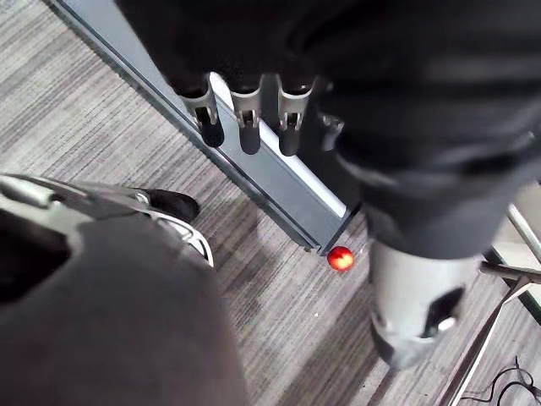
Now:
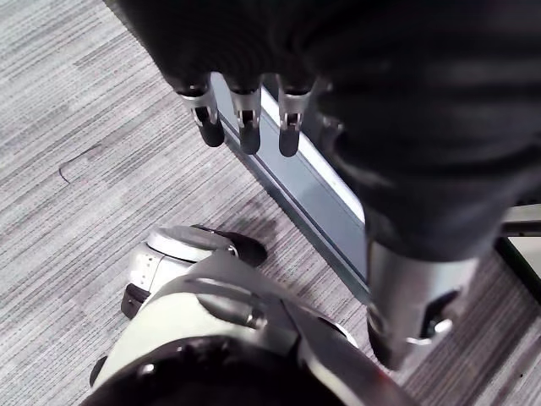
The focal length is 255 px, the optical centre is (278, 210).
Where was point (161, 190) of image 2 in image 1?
[67, 149]
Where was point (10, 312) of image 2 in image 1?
out of view
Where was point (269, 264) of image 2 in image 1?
[202, 218]
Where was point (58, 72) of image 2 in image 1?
out of view
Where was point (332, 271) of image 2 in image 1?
[268, 217]
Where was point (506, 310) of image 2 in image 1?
hidden
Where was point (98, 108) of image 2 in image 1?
out of view
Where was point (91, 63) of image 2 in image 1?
out of view
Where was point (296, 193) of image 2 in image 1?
hidden
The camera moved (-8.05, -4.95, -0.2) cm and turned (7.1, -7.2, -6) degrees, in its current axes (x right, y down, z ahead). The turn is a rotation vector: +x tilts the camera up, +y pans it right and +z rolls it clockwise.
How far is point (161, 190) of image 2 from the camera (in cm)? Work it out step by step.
Match in image 1: (67, 149)
Lens distortion: small
With the camera's turn undone = (67, 149) rotated by (-7.1, 7.2, 6) degrees = (125, 168)
Shift in x = 125 - 161 = -36 px
Pixels from centre = 125 - 278 = -153 px
Depth = (focal length * move right - pixels from centre * move ahead) / shift = (255 * (-8.05) - (-153) * (-0.2)) / (-36) = (-2052.75 - 30.6) / (-36) = -2083.35 / (-36) = 57.9 cm
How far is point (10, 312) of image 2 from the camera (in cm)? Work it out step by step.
Match in image 1: out of view, so can't triangulate
Depth by eye: about 50.0 cm
